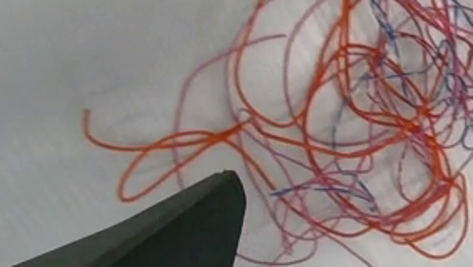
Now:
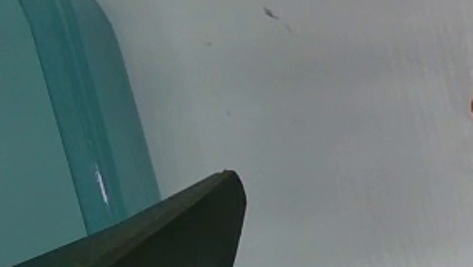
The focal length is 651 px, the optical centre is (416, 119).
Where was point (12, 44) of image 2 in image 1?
out of view
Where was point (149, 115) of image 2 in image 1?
out of view
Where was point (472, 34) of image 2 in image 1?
[73, 65]
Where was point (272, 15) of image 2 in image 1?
out of view
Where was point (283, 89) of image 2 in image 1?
out of view
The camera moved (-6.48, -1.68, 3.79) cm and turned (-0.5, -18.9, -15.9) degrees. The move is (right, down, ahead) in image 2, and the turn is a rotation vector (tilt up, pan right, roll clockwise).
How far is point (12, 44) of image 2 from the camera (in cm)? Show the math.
Same point in image 1: out of view, so can't triangulate
Depth by eye: about 31.9 cm
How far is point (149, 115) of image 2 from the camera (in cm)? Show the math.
Same point in image 1: out of view, so can't triangulate
Depth by eye: about 31.7 cm
